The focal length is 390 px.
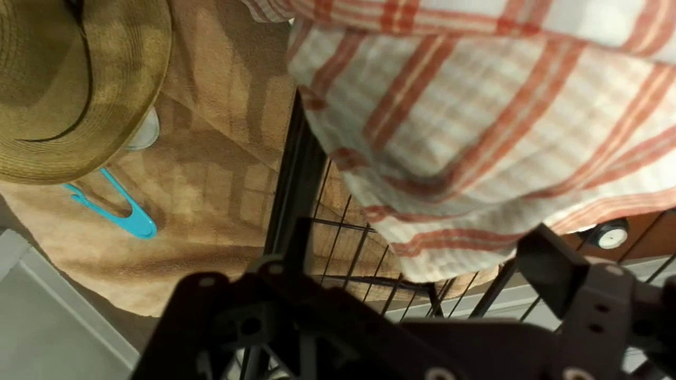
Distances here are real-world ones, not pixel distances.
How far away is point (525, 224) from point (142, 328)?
6.433 feet

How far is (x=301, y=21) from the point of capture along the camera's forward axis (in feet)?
0.456

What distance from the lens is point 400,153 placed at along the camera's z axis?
0.382 ft

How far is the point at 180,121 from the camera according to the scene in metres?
0.483

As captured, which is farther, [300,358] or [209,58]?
[209,58]

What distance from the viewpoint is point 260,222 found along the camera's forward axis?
58.2cm

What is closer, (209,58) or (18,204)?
(209,58)

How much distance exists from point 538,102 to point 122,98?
0.449 m

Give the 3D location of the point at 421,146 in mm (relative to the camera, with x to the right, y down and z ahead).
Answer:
(23, -13, 111)

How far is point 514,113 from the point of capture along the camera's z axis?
0.330 feet

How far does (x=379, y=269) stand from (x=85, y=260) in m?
0.465

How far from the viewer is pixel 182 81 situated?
1.466 feet

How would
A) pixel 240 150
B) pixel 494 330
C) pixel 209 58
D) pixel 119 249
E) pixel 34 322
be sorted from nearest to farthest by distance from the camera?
pixel 494 330, pixel 209 58, pixel 240 150, pixel 119 249, pixel 34 322

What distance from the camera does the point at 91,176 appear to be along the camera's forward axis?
0.491m

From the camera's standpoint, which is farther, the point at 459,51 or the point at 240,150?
the point at 240,150

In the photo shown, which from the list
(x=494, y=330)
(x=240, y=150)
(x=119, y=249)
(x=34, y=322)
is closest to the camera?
(x=494, y=330)

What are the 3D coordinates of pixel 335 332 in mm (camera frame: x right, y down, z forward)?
(-1, 30, 84)

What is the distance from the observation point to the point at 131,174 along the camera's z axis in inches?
20.78

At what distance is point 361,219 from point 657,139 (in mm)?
471

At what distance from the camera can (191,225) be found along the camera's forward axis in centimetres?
57.3

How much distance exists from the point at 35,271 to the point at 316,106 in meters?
1.696

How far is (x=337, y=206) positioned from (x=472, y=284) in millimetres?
276

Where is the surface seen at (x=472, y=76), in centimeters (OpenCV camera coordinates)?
(3.4, -3.0, 10.0)
